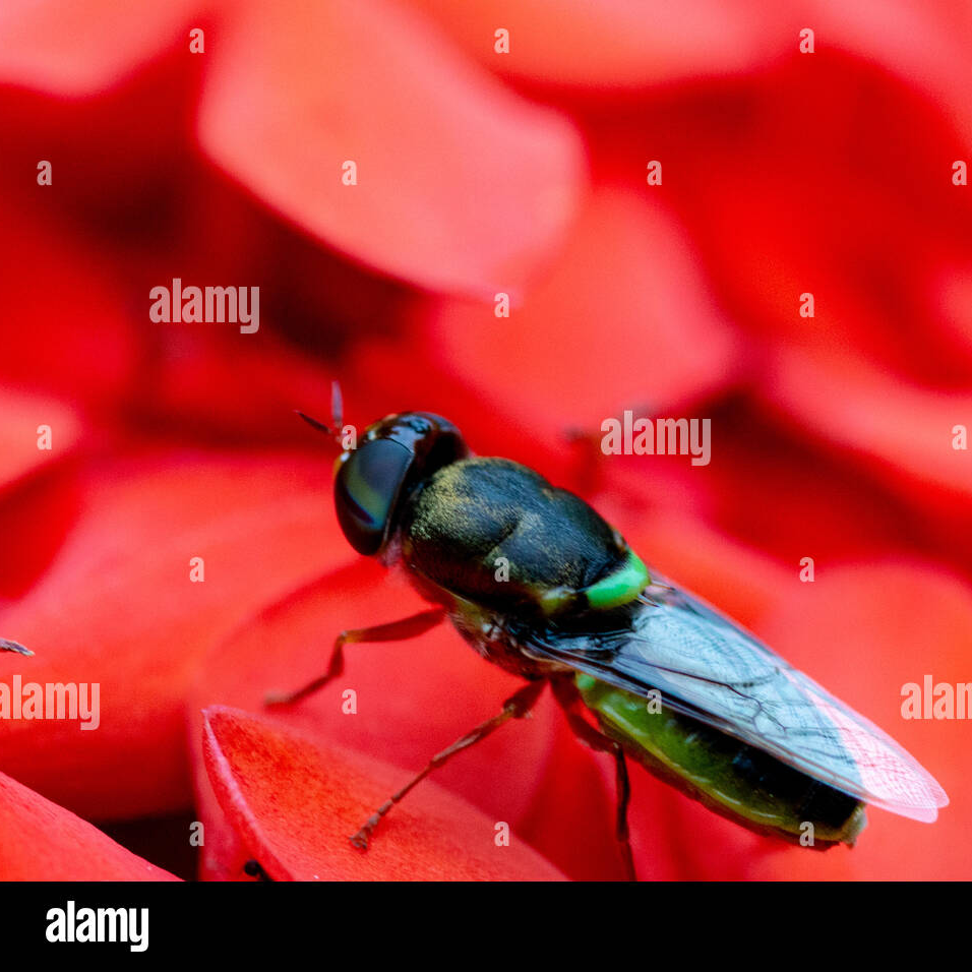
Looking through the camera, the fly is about 3cm away.
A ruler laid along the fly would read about 1cm.
